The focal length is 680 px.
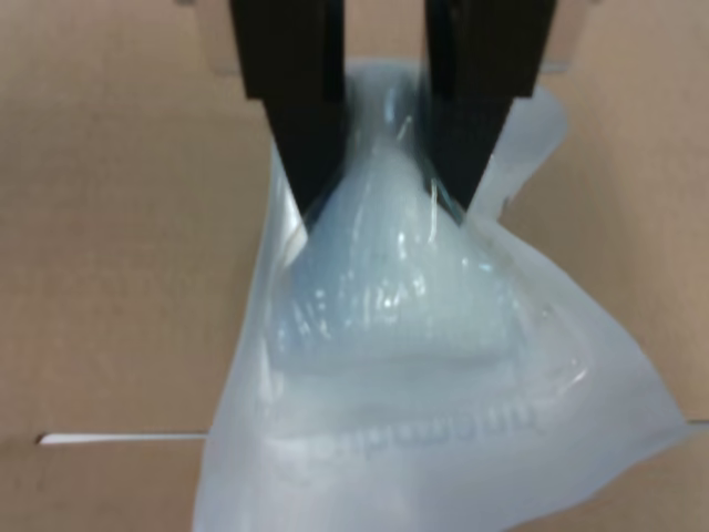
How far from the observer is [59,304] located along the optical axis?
134mm

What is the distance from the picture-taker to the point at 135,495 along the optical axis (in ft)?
0.396

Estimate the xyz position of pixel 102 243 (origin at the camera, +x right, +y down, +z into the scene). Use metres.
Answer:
(-0.052, -0.004, 0.141)

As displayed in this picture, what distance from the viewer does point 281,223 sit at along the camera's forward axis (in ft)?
0.484

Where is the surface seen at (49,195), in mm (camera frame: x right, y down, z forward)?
(-64, -14, 144)

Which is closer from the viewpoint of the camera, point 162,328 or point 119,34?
point 162,328

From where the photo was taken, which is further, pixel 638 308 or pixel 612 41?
pixel 612 41

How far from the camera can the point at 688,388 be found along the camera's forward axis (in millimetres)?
145

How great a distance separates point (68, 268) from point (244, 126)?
0.166 feet

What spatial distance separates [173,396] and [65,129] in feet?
0.216

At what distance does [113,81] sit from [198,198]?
0.120ft

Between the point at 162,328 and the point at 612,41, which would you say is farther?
the point at 612,41

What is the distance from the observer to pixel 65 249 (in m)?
0.140

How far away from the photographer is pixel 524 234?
0.155 metres

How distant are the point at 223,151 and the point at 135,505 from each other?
7.7 cm

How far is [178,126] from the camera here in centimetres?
15.6

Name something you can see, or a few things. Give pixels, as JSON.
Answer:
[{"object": "clear puffy plastic packet", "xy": [421, 367]}]

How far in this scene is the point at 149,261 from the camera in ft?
0.462
